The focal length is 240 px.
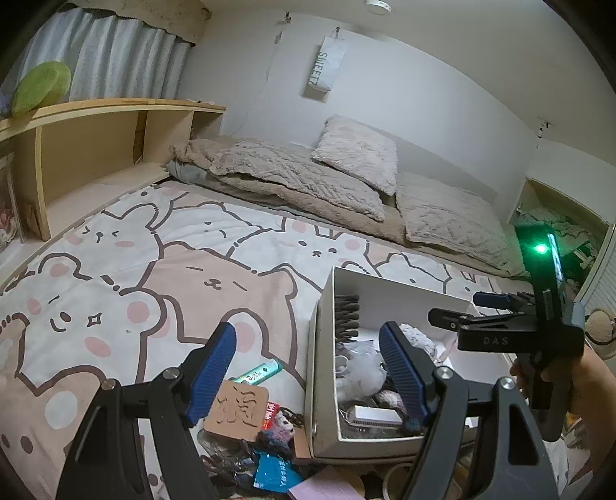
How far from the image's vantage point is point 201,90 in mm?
948

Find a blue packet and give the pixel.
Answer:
[275,473]

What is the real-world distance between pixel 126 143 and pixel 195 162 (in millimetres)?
376

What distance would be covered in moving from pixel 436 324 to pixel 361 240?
1.856ft

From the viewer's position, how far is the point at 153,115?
0.717m

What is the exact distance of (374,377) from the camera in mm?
244

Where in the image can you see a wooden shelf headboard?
(96, 153)

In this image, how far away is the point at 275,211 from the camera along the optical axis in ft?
2.551

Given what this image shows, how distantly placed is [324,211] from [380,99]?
74.5 cm

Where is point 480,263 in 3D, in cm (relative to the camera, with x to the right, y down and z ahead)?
(81.2, 0.0, 87.9)

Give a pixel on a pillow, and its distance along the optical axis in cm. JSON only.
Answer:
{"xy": [357, 153], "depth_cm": 90.4}

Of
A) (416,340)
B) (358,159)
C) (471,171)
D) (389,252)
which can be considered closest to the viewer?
(416,340)

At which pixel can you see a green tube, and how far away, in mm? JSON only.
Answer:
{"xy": [261, 373], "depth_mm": 300}

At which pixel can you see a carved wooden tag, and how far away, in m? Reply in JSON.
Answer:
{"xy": [241, 409], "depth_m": 0.222}

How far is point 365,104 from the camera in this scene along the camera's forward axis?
980 mm

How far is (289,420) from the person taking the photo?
0.239 metres

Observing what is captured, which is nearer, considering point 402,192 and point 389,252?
point 389,252

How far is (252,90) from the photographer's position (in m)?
0.965

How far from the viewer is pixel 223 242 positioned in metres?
0.546

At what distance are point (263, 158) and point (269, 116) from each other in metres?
0.474

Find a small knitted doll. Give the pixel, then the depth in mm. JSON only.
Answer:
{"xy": [277, 426], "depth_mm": 204}

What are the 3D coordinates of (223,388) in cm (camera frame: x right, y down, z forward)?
(-9.8, 14.9, 24.2)
